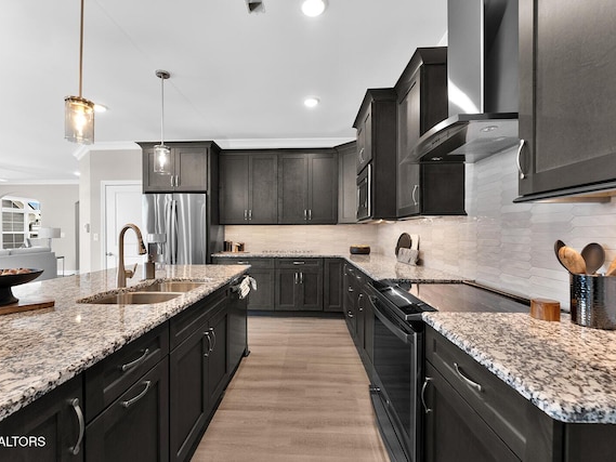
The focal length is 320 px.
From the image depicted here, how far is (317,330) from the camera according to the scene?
4.13 metres

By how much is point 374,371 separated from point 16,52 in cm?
393

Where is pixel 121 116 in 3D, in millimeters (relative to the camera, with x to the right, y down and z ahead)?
(-2448, -1505, 4042)

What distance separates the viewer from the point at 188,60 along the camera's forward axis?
2.74 meters

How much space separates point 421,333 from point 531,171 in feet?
2.67

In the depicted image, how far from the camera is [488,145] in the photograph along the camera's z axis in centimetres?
188

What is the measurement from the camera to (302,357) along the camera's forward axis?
322cm

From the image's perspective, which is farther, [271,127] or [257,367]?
[271,127]

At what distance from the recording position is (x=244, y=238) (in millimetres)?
5353

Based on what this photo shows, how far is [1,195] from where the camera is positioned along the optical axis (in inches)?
355

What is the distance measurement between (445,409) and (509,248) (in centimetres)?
115

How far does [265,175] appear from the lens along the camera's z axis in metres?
5.02

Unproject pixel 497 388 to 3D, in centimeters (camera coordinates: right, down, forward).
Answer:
(53, 45, 91)

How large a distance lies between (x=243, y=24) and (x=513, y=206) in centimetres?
221

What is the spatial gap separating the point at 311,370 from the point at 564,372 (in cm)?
238

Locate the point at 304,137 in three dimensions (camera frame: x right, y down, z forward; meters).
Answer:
(-0.06, -1.50, 5.10)

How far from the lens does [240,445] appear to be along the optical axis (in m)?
1.91

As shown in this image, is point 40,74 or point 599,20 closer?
point 599,20

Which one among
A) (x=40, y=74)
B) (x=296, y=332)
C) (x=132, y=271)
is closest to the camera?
(x=132, y=271)

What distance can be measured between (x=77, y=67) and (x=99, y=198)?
3.07 meters

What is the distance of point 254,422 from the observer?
2.13 m

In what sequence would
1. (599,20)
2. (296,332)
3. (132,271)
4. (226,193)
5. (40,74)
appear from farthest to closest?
(226,193) > (296,332) > (40,74) > (132,271) > (599,20)

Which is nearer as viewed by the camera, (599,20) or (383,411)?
(599,20)
